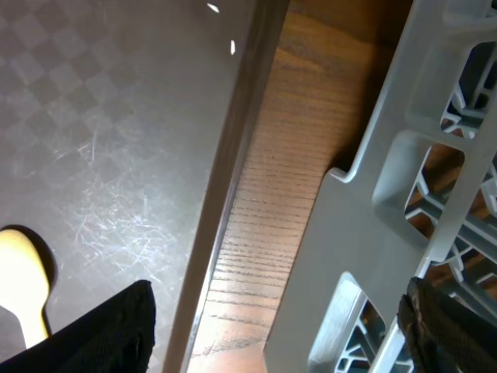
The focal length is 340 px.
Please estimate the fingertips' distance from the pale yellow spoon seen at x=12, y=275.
roughly 17.8 centimeters

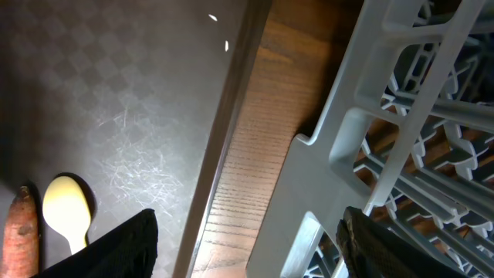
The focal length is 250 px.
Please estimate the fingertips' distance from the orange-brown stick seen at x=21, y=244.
roughly 20.0 centimeters

